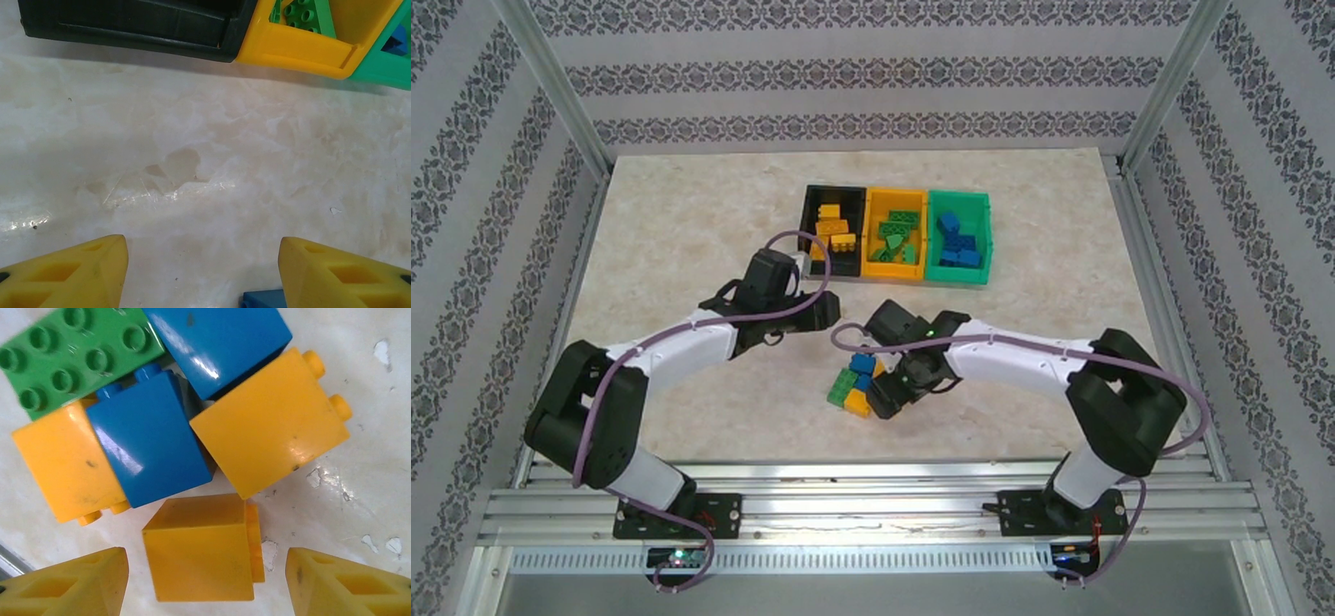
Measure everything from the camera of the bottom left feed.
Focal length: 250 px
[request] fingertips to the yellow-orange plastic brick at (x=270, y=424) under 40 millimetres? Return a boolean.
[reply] false
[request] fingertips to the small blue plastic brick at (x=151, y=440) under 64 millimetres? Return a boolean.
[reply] true
